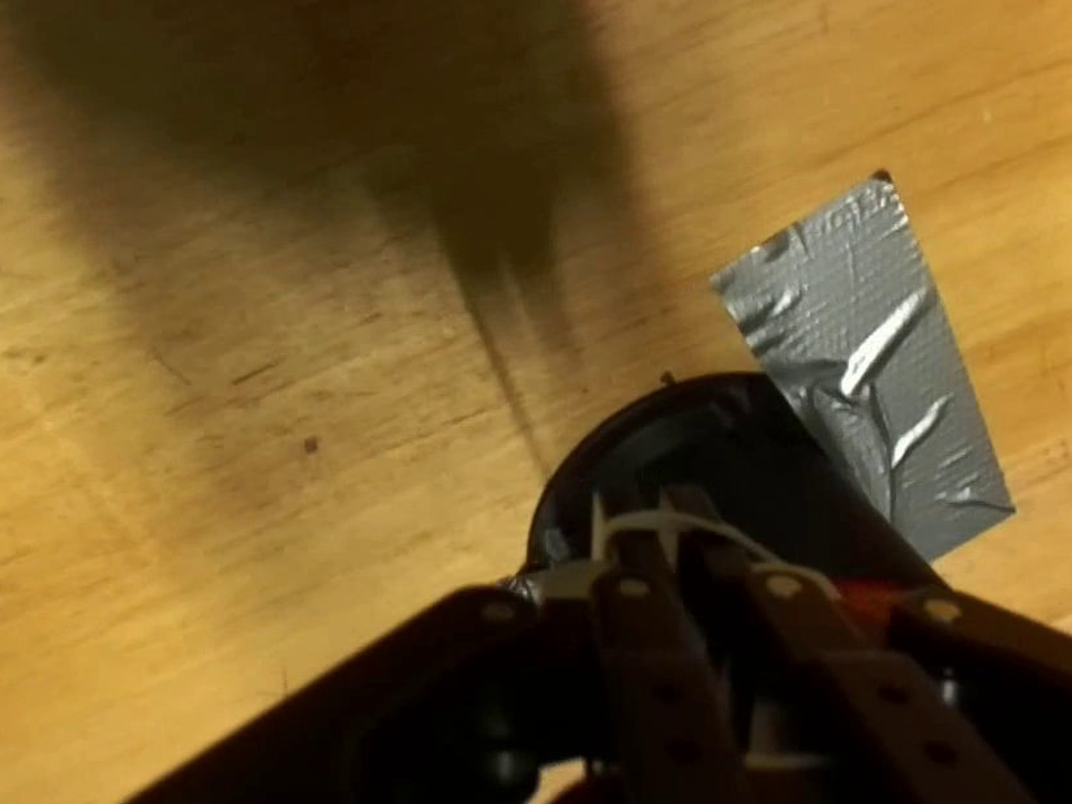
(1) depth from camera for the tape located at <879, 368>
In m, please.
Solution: Close to 0.258 meters.
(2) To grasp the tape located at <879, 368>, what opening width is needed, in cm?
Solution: Just about 4.6 centimeters.
